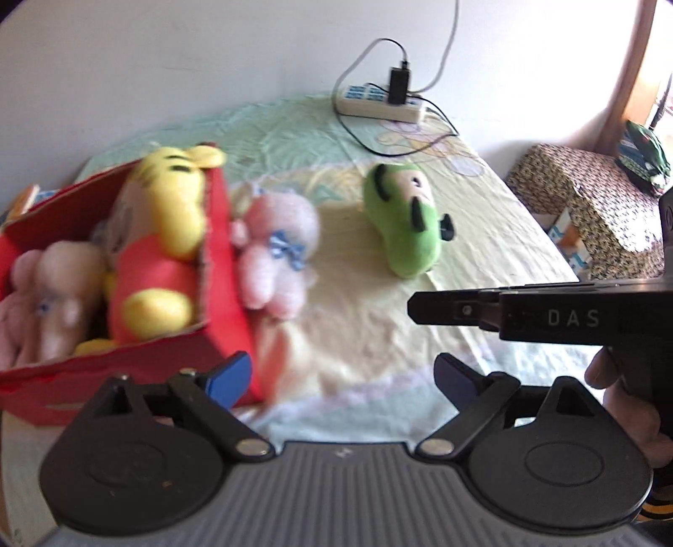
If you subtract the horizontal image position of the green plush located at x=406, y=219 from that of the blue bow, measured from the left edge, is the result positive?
No
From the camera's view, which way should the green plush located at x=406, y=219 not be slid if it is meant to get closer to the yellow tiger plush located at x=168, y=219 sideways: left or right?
Right
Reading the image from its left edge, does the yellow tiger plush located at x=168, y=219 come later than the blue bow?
No
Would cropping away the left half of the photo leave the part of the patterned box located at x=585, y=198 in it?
Yes
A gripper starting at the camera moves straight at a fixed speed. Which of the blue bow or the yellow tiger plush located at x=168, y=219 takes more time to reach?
The blue bow
